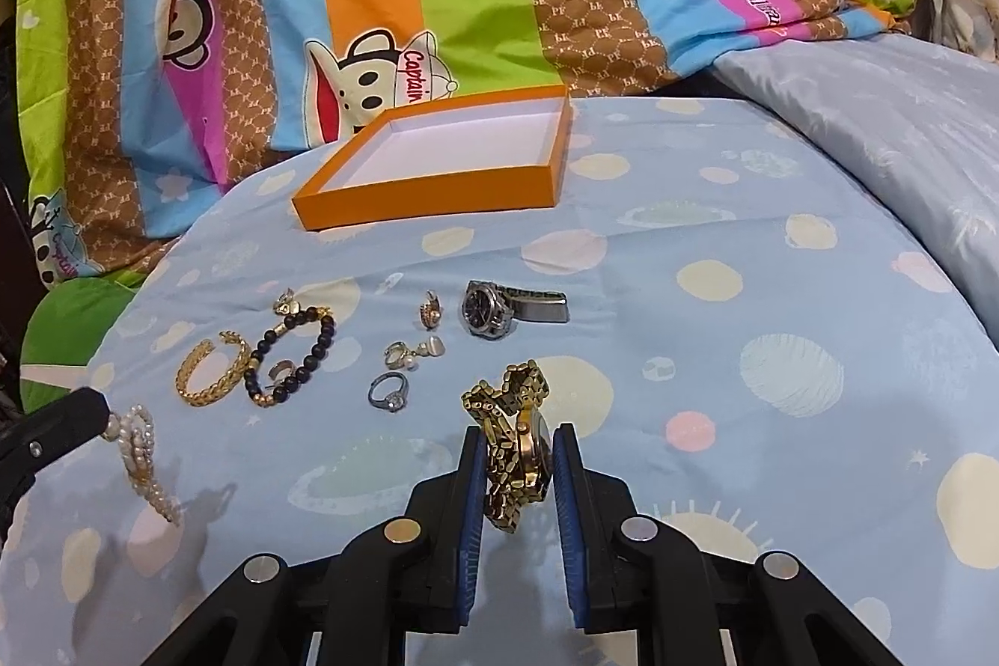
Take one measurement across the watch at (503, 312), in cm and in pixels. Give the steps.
Real size ≈ 5.4 cm
Edges: (461, 306), (567, 322)
Size in pixels = √((567 - 461)² + (322 - 306)²) = 107 px
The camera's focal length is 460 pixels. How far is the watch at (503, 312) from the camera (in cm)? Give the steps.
Depth = focal length × real size / size in pixels = 460 × 5.4 / 107 = 23.2 cm
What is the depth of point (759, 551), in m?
0.13
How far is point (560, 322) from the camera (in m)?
0.23
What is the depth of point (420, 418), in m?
0.20
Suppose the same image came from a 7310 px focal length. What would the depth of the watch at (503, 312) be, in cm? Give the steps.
Depth = focal length × real size / size in pixels = 7310 × 5.4 / 107 = 368.9 cm
